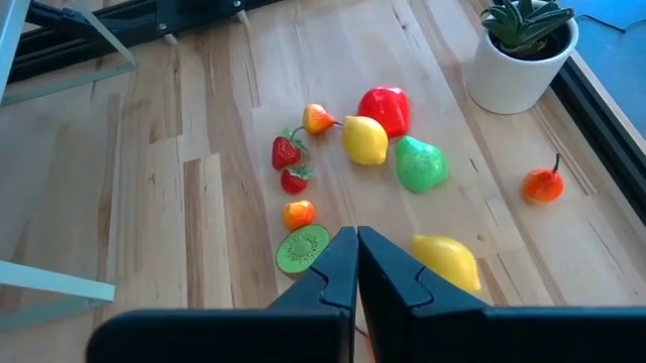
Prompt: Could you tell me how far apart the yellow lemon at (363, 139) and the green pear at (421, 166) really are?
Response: 0.060 m

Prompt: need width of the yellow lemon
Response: 0.045 m

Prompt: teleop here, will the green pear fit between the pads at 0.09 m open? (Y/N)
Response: Y

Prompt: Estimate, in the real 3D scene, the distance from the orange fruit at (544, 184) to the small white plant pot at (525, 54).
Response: 0.113 m

